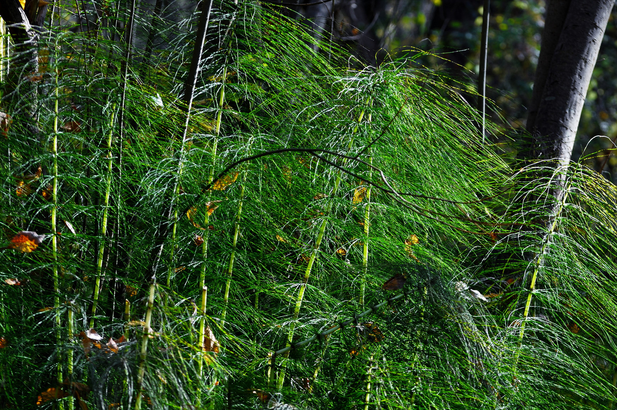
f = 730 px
the bamboo-like stalk located at column 54, row 236 distance from viewpoint: 1.6 m.
camera range to the segmented stem located at column 102, row 223: 1.8 m.
camera range to the curled dry leaf located at column 26, row 241: 1.6 m.
the point at column 236, row 216 distance to camera: 1.8 m.
camera range to the point at column 441, row 177: 1.9 m.
the point at column 441, row 341 observed depth: 1.6 m.
